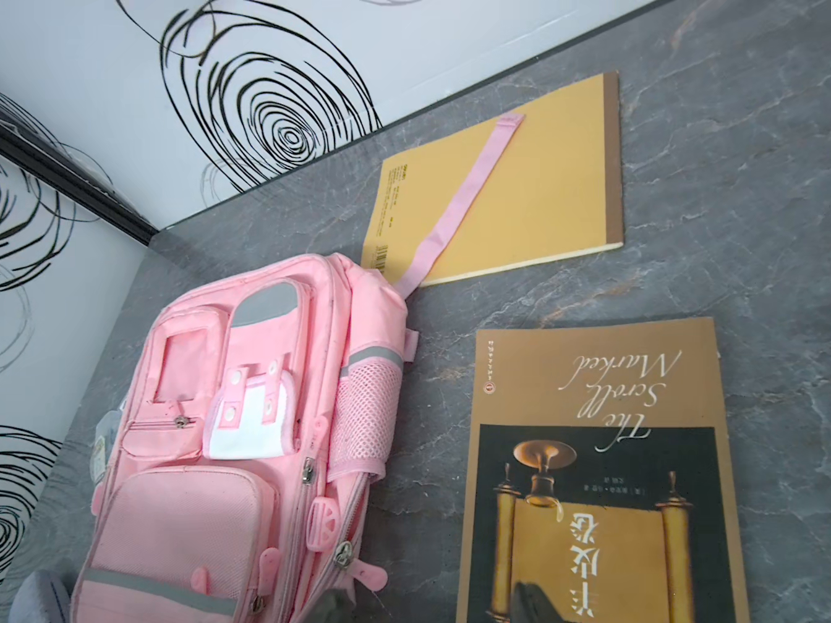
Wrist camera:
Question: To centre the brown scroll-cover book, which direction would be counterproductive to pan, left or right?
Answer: Left

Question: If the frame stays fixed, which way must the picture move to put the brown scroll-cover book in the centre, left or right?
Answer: Left

